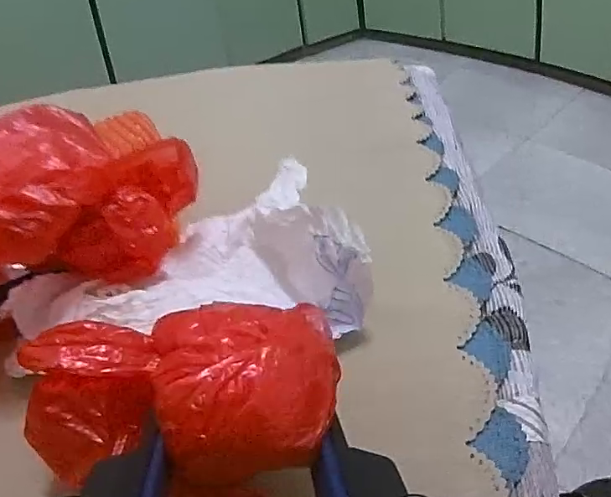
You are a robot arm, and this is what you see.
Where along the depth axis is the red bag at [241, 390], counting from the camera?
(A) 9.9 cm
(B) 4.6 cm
(A)
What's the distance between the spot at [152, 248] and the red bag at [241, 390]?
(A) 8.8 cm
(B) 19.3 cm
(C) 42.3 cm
(A)
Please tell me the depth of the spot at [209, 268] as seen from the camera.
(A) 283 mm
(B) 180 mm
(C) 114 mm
(B)
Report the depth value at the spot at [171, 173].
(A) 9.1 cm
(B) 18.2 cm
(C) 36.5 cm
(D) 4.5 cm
(B)
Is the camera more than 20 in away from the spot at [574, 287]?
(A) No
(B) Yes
(B)
